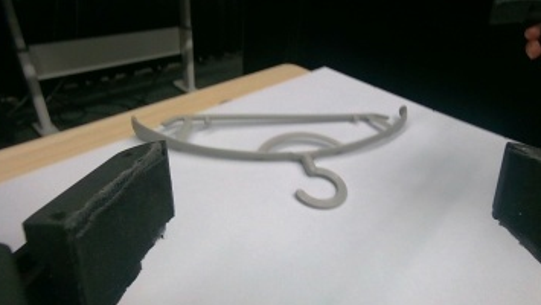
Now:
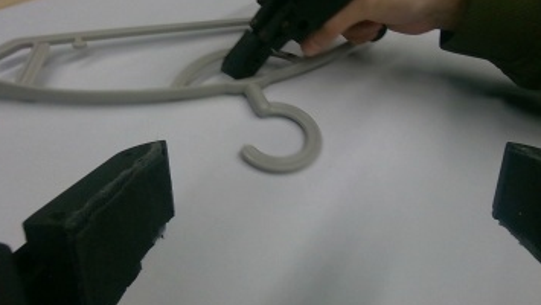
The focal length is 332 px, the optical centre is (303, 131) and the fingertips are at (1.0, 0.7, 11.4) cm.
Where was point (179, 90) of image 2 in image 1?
[261, 153]
